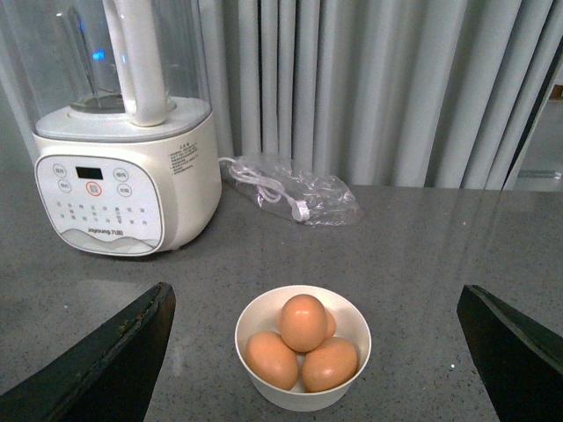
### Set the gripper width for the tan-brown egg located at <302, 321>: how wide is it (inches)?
1.7 inches

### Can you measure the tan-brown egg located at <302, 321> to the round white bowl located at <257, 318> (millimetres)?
70 millimetres

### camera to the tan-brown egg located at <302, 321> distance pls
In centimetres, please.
28.2 centimetres

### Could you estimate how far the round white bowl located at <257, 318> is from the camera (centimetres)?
33.7 centimetres

